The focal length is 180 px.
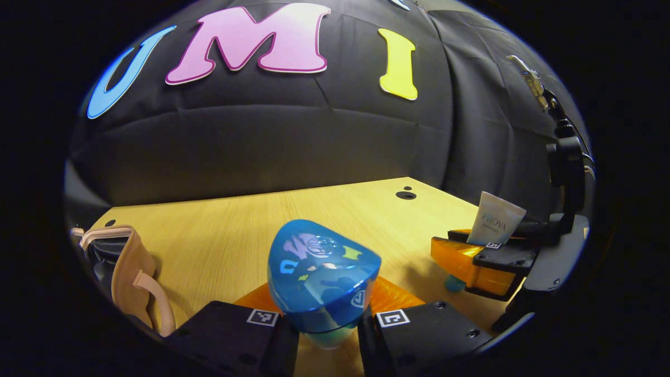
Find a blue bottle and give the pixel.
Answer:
(322,276)

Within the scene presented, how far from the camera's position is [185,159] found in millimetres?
310

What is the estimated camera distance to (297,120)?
371 millimetres

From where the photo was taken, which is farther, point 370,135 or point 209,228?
point 370,135

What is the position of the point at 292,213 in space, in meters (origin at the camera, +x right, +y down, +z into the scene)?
(-0.086, 0.058, 0.358)

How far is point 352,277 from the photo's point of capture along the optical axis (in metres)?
0.071

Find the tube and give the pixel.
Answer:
(495, 221)

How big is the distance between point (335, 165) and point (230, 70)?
1.247 ft

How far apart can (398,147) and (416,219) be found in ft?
0.927

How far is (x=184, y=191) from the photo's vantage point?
0.354m

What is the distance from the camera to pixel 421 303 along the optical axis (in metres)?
0.074

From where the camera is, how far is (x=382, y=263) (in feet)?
0.722

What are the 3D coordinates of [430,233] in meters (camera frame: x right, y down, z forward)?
(0.173, 0.092, 0.284)

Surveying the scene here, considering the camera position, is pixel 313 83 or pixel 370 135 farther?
pixel 370 135

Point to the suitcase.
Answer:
(127, 271)

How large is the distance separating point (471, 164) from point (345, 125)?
0.550 m

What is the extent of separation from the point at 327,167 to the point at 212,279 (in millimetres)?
389

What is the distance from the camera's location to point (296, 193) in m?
0.458

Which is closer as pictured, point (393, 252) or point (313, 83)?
point (393, 252)

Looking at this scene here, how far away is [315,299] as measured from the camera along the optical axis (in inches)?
2.49
